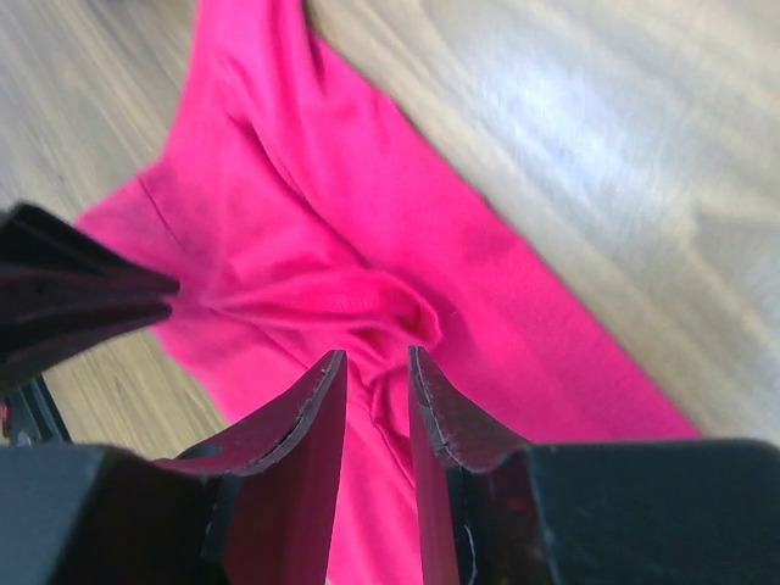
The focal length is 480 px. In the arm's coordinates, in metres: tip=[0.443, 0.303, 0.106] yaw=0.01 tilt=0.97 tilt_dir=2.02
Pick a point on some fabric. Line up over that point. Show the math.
Fabric: at (312, 228)
Going straight down, the gripper lands at: (462, 336)
Offset right in the picture ≈ -0.072 m
Offset up in the picture ≈ 0.050 m
Picture right, in the arm's axes = (cos(yaw), sin(yaw)) = (cos(0.01), sin(0.01)) = (1.000, 0.010)
Picture up, in the arm's axes = (-sin(yaw), cos(yaw)) = (-0.010, 1.000)
Move = offset right × picture right + offset up × picture up = -0.072 × (1.000, 0.010) + 0.050 × (-0.010, 1.000) = (-0.072, 0.049) m
New position = tip + move = (0.443, 0.303) + (-0.072, 0.049) = (0.371, 0.352) m
Distance to move = √((-0.072)² + 0.049²) = 0.087 m
Lined up before moving (within 0.02 m)? 0.087 ≥ 0.02, so no
